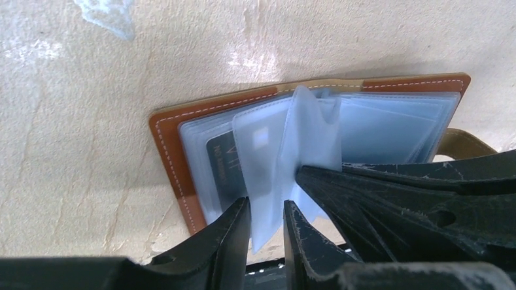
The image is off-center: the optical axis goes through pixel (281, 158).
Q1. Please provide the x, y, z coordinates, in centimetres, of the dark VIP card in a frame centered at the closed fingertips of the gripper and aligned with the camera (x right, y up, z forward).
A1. (-2.1, 3.0, -1.6)

